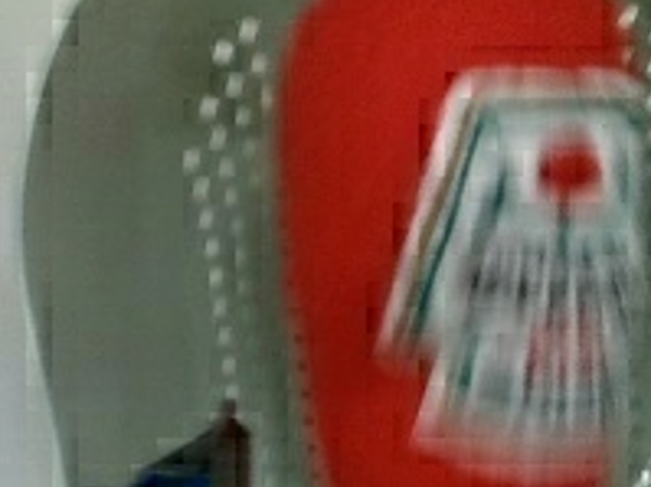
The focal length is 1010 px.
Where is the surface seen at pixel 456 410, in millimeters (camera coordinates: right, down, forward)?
(27, 35, 211)

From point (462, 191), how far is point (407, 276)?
21 millimetres

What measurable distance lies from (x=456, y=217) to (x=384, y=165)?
0.060 ft

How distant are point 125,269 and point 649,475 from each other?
143 millimetres

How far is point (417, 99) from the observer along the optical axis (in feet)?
0.694

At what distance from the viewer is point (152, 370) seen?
0.810ft

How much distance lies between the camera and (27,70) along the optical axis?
0.256 meters

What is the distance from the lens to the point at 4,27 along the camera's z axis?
257 millimetres

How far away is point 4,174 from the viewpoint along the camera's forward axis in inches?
9.81

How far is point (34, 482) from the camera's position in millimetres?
237

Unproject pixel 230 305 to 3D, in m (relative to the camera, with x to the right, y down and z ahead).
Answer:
(-0.024, 0.015, 0.250)

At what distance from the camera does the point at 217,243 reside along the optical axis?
0.822 ft

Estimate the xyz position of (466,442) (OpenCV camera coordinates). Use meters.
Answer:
(0.029, 0.041, 0.211)

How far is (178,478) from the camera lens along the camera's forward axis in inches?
5.17

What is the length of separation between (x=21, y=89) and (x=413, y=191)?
0.109 meters

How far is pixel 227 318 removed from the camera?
0.250 metres
